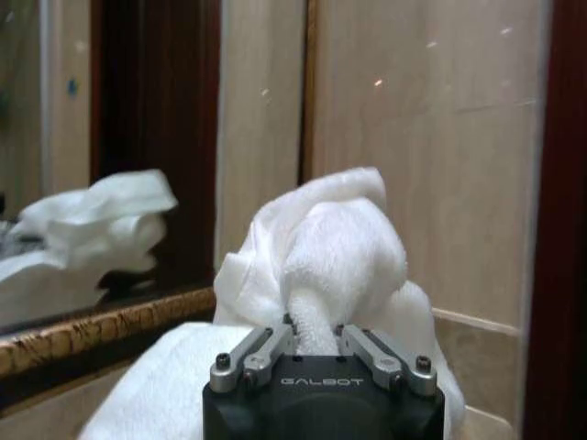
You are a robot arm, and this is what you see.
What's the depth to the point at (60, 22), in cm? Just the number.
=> 146.1
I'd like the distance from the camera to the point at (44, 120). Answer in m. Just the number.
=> 1.461
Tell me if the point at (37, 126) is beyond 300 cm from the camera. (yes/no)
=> no
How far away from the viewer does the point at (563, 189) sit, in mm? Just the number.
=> 455
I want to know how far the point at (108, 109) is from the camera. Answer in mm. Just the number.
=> 1243
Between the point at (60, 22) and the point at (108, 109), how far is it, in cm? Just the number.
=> 57.4
